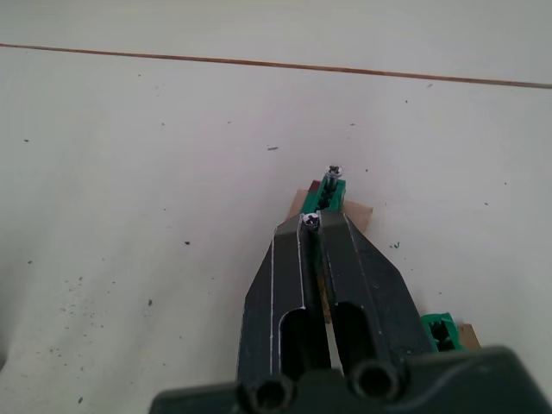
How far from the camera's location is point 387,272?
6.8 cm

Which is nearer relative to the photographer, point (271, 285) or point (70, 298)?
point (271, 285)

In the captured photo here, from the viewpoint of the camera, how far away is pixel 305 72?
152 mm

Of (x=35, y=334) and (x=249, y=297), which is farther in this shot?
(x=35, y=334)

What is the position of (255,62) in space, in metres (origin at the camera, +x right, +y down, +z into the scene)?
(-0.010, -0.066, 0.157)

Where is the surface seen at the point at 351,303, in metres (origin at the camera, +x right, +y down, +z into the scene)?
(0.014, 0.018, 0.061)

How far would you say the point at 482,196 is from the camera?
0.116 meters

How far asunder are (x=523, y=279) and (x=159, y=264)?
0.365 feet

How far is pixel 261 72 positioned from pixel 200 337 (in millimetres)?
114

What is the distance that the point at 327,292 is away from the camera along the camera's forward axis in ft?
0.220

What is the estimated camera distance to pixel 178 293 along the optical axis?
0.101m

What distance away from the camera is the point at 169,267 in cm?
10.6

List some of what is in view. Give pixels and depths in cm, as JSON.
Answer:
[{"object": "green screw holder", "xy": [334, 191], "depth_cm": 9.9}, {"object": "small screw", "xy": [310, 221], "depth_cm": 8.8}]

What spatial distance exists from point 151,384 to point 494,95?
6.54 inches

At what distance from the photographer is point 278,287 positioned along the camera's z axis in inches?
2.64

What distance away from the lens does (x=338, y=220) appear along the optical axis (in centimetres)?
8.6

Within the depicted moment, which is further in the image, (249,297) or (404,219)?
(404,219)
